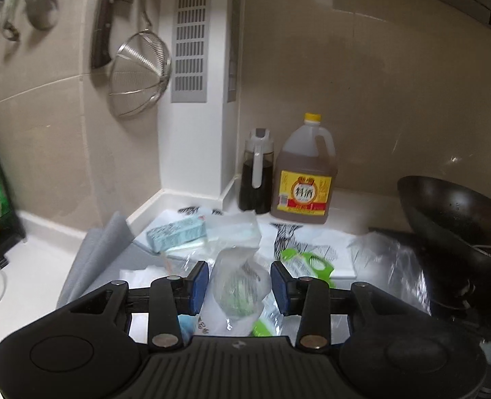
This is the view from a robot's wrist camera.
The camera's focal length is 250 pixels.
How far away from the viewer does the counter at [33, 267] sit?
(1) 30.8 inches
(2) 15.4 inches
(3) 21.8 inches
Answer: (2) 15.4 inches
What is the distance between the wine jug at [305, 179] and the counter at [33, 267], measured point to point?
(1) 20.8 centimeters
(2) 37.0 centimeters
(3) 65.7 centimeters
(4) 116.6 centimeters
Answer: (3) 65.7 centimeters
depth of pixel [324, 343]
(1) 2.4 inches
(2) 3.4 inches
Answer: (1) 2.4 inches
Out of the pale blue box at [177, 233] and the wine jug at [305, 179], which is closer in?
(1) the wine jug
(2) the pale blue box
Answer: (2) the pale blue box
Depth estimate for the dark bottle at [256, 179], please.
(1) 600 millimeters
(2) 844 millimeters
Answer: (1) 600 millimeters
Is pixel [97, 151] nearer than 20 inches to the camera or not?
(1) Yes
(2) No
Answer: (1) Yes
